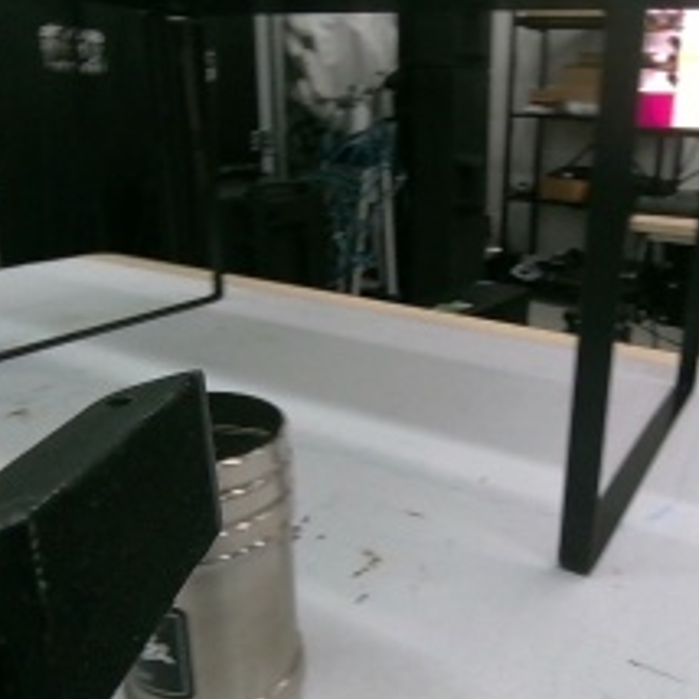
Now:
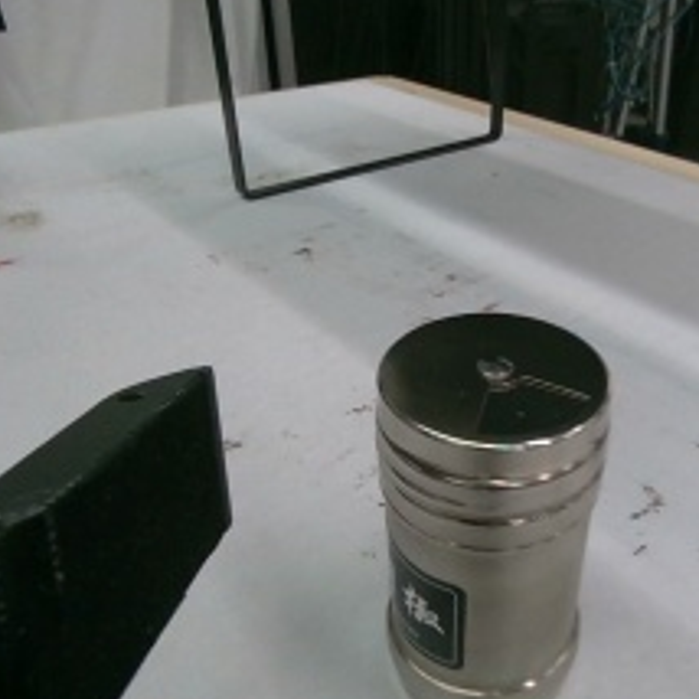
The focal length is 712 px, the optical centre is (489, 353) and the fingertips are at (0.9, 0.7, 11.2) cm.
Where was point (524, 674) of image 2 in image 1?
[252, 694]
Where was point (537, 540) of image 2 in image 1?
[241, 549]
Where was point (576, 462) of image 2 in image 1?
[262, 479]
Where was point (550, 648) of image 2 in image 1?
[274, 665]
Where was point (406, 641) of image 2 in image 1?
[141, 693]
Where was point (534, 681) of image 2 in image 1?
out of view
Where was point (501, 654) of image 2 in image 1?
[228, 674]
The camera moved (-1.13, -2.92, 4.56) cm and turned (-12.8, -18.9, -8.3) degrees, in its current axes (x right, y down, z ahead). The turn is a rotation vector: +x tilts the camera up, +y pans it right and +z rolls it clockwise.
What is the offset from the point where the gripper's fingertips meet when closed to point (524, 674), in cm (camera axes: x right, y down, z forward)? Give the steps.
Match in image 1: (252, 694)
Lens distortion: small
With the camera's turn undone = (252, 694) rotated by (12.8, 18.9, 8.3) degrees = (473, 484)
Parallax in y = 484 - 674 = -190 px
Pixels from centre = 484 - 353 = 131 px
Depth = (focal length × move down - pixels from centre × move ahead) / parallax = (712 × (-2.92) - 131 × 4.56) / (-190) = (-2079.04 - 597.36) / (-190) = -2676.4 / (-190) = 14.1 cm
Right of the camera = (x - centre x) × depth / focal length = (524 - 489) × 14.1 / 712 = 0.7 cm
Down from the camera = (y - centre y) × depth / focal length = (674 - 353) × 14.1 / 712 = 6.4 cm
From the fingertips = (right, down, depth) - fingertips = (0.7, 6.4, 14.1) - (0.9, 0.7, 11.2) = (-0.2, 5.7, 2.9) cm
If I closed now, would that point be between the fingertips? no
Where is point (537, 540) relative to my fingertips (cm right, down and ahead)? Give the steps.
Match in image 1: (241, 549)
Lens distortion: small
With the camera's turn undone = (241, 549) rotated by (12.8, 18.9, 8.3) degrees = (477, 360)
Parallax in y = 360 - 540 = -180 px
Pixels from centre = 360 - 353 = 7 px
Depth = (focal length × move down - pixels from centre × move ahead) / parallax = (712 × (-2.92) - 7 × 4.56) / (-180) = (-2079.04 - 31.92) / (-180) = -2110.96 / (-180) = 11.7 cm
Right of the camera = (x - centre x) × depth / focal length = (537 - 489) × 11.7 / 712 = 0.8 cm
Down from the camera = (y - centre y) × depth / focal length = (540 - 353) × 11.7 / 712 = 3.1 cm
From the fingertips = (right, down, depth) - fingertips = (0.8, 3.1, 11.7) - (0.9, 0.7, 11.2) = (-0.1, 2.4, 0.5) cm
If I closed now, would that point be between the fingertips? no
